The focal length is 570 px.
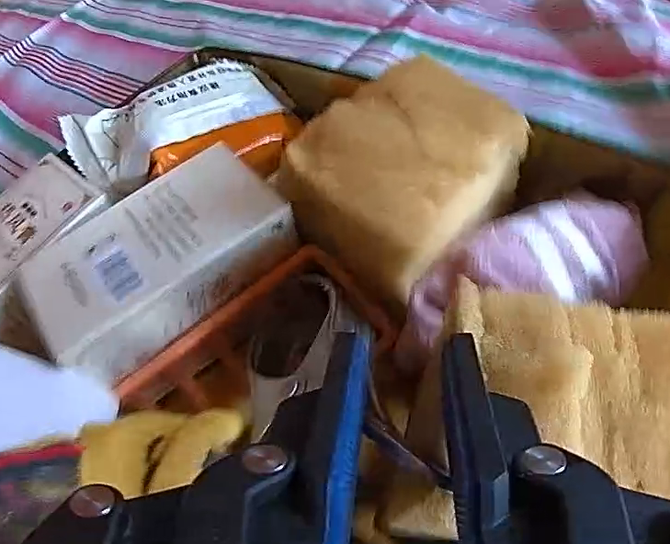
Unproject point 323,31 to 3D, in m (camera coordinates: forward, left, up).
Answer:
(0.363, 0.010, 0.163)

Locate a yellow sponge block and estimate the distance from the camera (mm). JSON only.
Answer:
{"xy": [405, 173], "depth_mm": 168}

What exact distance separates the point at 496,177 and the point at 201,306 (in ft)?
0.352

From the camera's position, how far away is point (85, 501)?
7.4 cm

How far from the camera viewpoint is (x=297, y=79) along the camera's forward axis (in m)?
0.257

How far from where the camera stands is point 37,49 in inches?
16.88

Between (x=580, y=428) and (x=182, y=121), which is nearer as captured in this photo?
(x=580, y=428)

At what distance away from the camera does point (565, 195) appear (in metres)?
0.195

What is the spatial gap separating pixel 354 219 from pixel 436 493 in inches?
3.35

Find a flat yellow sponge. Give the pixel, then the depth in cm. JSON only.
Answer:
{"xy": [589, 384], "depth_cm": 11.9}

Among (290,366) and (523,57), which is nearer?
(290,366)

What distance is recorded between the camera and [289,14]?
390 mm

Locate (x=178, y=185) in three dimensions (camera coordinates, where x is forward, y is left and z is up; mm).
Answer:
(203, 58, 31)

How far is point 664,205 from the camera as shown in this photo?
0.184 metres

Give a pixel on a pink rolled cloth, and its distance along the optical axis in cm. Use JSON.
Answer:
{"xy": [544, 247], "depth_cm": 17.6}

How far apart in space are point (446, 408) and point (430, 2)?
0.347 meters

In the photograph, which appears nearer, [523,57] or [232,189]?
[232,189]

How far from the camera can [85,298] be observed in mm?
177

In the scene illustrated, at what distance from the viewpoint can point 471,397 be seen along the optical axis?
9.4 cm

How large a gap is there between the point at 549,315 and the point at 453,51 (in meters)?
0.247
